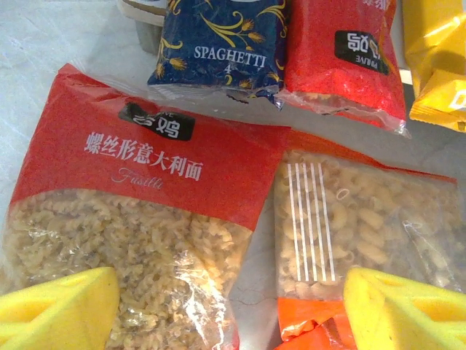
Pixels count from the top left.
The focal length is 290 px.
How far does the red crinkly pasta bag @ 342,72 sit from the gripper fingertips? Tell me briefly. The fingertips are 5.0 inches from the red crinkly pasta bag @ 342,72.
